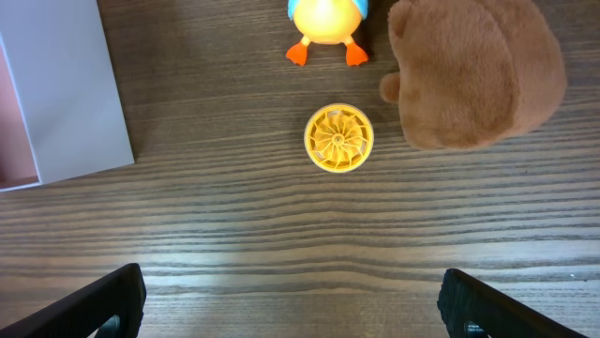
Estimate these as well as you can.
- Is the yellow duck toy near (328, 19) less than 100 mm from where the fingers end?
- no
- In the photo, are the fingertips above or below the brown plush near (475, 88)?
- below
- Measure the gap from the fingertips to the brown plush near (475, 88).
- about 140 mm
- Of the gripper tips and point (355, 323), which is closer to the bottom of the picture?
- point (355, 323)
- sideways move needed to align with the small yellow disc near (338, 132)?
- right: 30 mm
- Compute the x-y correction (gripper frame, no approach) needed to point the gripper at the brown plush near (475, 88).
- right: 95 mm, then up: 43 mm
